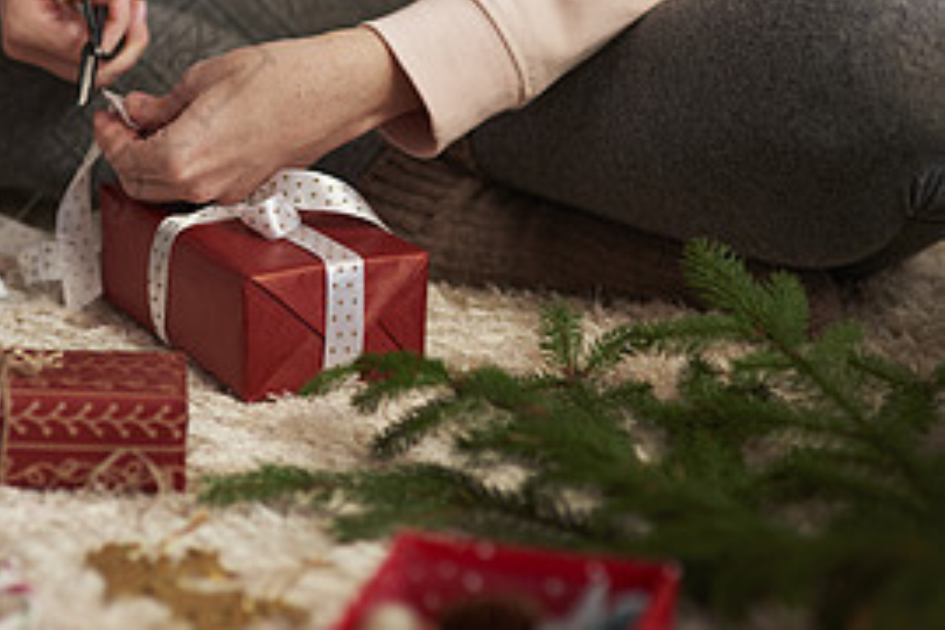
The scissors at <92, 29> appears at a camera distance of 1.6m.
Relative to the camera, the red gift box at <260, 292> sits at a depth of 1.5m.
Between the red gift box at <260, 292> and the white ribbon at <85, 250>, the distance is 0.2m.
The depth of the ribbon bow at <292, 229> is 1.5m.
